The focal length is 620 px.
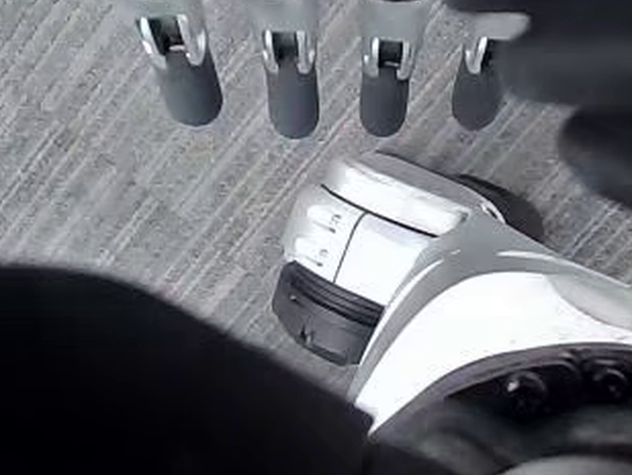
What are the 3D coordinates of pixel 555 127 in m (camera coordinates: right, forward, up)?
(0.235, 0.576, 0.108)

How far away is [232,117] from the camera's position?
2.001ft

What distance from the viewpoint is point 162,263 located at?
675 mm

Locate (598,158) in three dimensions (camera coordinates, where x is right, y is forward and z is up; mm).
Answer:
(33, 67, 9)

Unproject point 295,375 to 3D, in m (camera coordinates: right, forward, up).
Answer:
(-0.002, 0.070, -0.015)

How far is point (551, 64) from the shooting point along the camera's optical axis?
2.62 inches

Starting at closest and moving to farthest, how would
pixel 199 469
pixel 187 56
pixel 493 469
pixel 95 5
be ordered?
pixel 199 469 → pixel 493 469 → pixel 187 56 → pixel 95 5

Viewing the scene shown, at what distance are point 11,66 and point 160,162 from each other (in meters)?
0.156

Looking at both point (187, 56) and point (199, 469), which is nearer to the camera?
point (199, 469)

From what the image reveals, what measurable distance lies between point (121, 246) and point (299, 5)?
1.836 ft

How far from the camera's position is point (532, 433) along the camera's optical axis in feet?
0.429

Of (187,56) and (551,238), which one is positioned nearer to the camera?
(187,56)

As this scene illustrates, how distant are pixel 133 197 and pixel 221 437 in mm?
619

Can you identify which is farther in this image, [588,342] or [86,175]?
[86,175]

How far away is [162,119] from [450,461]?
54.6cm

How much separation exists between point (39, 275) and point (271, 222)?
1.886ft

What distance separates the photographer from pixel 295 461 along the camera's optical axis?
0.063 m

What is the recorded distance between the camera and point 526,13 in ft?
0.216

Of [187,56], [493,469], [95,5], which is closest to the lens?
[493,469]

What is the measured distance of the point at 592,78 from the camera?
0.063 metres

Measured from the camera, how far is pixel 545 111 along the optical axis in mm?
573

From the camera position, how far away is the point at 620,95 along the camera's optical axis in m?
0.061

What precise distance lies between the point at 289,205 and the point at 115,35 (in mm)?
217
